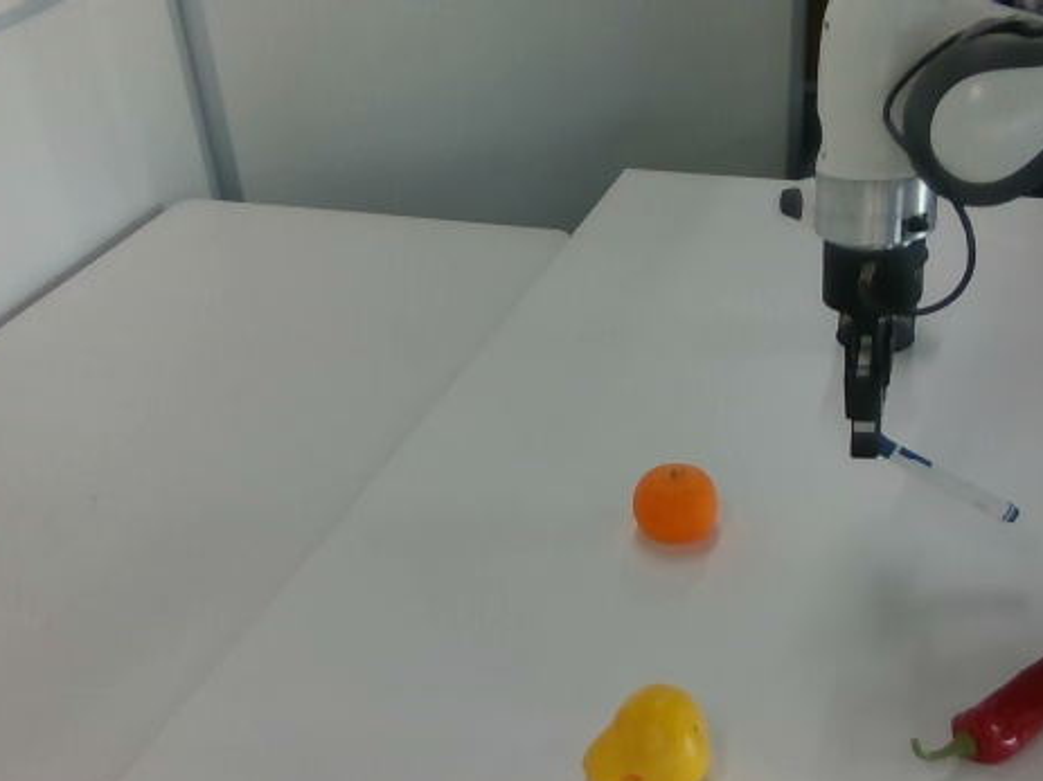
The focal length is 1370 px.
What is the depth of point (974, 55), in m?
0.84
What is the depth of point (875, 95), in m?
0.93
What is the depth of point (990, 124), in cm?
83.3
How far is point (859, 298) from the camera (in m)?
1.01
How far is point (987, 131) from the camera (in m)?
0.83
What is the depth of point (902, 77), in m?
0.93
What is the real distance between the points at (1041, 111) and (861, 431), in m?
0.31
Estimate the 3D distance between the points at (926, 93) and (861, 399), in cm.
24.9
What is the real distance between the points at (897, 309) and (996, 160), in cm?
18.5
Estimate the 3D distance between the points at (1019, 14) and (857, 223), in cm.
16.9
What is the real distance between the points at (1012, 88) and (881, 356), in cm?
25.6
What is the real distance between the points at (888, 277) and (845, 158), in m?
0.09
